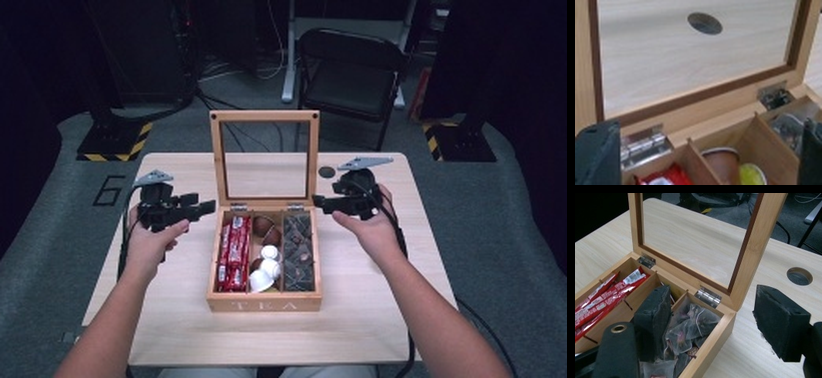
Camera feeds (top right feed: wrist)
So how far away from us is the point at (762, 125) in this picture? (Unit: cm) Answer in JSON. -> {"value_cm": 28.9}
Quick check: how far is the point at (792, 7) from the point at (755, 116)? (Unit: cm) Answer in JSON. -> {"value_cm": 9.6}
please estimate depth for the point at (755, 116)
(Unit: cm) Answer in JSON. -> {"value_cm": 29.2}
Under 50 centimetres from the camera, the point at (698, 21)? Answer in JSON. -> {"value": true}
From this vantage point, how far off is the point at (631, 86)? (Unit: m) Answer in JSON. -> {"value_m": 0.228}
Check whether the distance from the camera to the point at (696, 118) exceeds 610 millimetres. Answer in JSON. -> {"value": false}
